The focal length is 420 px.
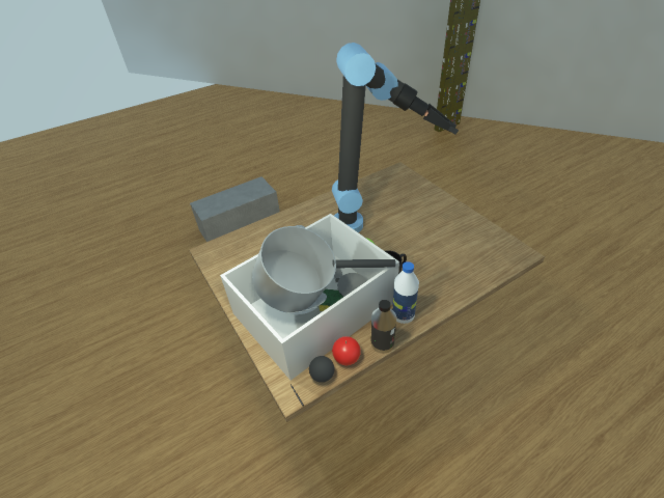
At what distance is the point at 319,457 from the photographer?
1854 mm

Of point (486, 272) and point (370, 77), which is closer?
point (370, 77)

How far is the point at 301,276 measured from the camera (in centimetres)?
116.3

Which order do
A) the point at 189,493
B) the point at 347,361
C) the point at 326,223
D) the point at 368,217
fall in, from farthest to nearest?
the point at 189,493 > the point at 368,217 > the point at 326,223 > the point at 347,361

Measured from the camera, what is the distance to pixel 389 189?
1705 mm

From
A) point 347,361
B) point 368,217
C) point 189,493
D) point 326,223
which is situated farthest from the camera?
point 189,493

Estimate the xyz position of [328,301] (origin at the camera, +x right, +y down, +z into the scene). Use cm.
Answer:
(-1.1, 15.6, 123.7)

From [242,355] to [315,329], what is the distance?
1.345 metres

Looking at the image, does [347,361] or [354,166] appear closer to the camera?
[347,361]

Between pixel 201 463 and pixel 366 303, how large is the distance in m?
1.268

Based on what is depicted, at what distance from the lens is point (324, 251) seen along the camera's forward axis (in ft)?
3.723

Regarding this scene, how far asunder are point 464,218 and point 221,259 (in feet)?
2.935

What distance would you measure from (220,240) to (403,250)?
66.2cm

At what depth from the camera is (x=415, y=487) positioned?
1746 mm

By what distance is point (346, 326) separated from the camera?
114.5cm

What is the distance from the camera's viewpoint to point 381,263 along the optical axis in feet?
3.660

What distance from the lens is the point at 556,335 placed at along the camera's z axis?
7.383 ft

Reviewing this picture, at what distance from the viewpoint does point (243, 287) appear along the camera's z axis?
1.230 metres

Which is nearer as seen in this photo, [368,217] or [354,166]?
[354,166]

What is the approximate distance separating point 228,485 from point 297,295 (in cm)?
124.5

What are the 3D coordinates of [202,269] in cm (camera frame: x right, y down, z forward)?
(-44.1, 6.9, 142.0)

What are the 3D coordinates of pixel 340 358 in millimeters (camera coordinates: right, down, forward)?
(23, 284, 1081)

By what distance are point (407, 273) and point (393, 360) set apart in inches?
47.94
